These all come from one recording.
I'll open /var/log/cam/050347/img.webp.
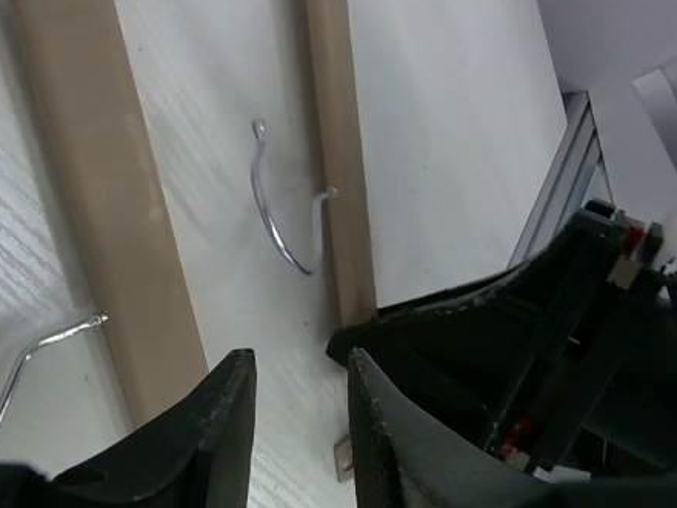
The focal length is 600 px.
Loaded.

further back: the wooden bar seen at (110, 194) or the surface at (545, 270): The surface at (545, 270)
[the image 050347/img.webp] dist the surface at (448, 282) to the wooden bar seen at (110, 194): 24.3 centimetres
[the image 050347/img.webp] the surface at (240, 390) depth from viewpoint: 11.2 centimetres
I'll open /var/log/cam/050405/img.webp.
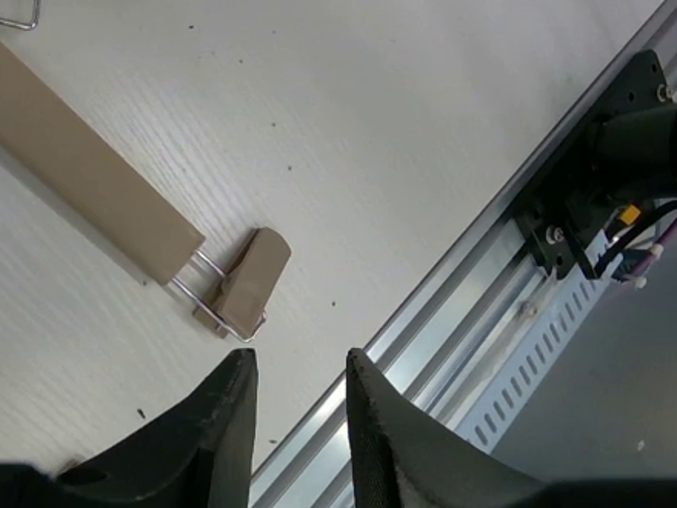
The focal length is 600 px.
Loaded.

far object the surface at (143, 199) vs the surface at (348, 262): The surface at (348, 262)
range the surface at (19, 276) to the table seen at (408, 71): 23.6 centimetres
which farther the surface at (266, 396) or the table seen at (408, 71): The table seen at (408, 71)
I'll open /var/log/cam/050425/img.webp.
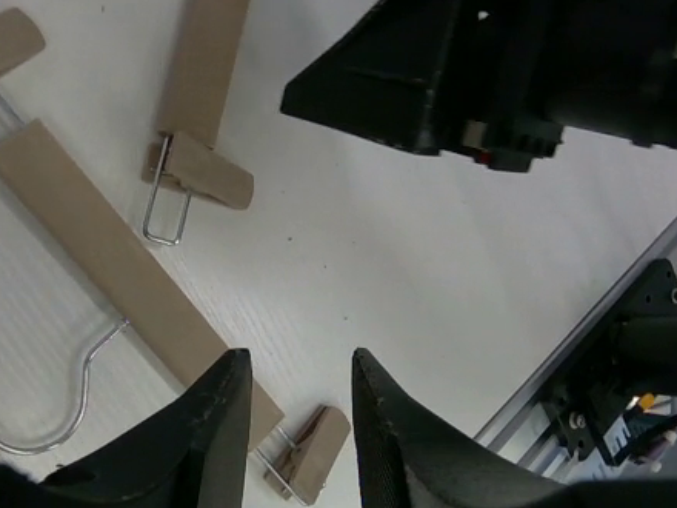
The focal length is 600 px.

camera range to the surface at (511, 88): 21.4 centimetres
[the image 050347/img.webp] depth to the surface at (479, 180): 40.4 centimetres
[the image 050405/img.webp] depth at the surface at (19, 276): 23.2 centimetres
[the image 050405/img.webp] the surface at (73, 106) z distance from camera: 24.3 centimetres
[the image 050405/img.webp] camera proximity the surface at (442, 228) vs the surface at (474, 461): The surface at (474, 461)
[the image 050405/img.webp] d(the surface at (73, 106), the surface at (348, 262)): 15.9 centimetres
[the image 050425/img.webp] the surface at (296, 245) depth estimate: 34.0 centimetres
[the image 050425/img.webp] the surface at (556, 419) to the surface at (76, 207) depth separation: 19.4 centimetres
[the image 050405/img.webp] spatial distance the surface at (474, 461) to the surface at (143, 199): 20.2 centimetres
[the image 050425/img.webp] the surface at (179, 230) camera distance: 29.3 centimetres
